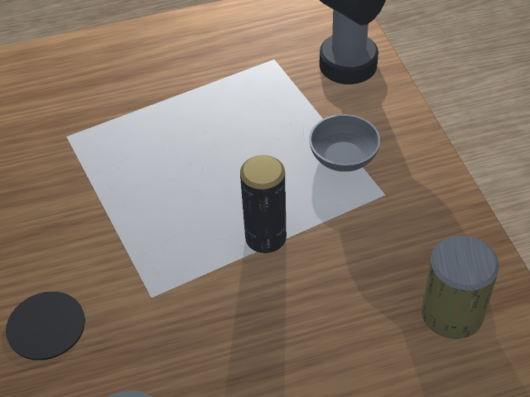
camera range to the coaster seen at <45, 326> (m): 1.032
proximity winner the bowl vs the can seen at <459, 286>: can
true width of the bowl (m): 0.095
true width of the can seen at <459, 286> (m): 0.071
estimated width of the coaster seen at <45, 326> (m): 0.093
